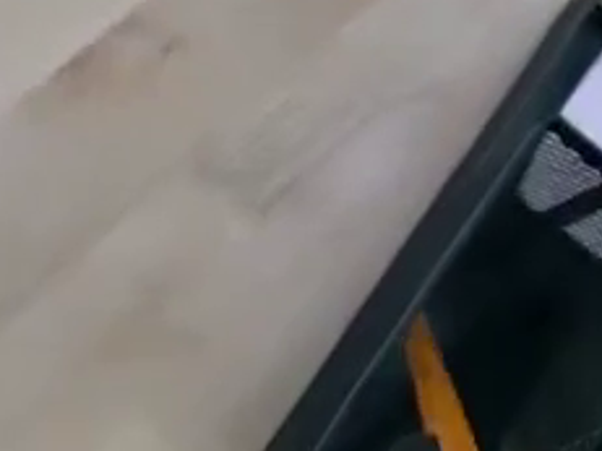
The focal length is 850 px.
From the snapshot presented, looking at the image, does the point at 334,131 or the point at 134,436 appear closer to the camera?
the point at 134,436

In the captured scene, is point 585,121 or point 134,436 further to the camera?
point 585,121

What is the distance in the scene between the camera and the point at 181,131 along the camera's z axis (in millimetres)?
274

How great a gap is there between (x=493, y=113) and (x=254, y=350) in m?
0.114

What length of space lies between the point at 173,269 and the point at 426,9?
12.5 centimetres

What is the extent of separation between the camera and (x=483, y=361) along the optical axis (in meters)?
0.260

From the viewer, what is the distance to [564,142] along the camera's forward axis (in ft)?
0.922

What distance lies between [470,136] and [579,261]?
0.184ft

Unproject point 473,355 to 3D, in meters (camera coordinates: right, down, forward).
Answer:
(0.054, 0.041, 0.260)

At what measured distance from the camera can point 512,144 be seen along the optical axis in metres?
0.276

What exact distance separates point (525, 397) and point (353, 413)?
0.058 metres

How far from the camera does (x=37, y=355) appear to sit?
25.1cm

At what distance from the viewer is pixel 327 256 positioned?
0.888ft

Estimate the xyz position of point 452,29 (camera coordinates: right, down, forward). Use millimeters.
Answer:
(53, -67, 296)

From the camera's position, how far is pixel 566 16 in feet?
0.951

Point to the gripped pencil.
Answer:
(449, 434)

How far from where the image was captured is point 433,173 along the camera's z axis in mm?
282
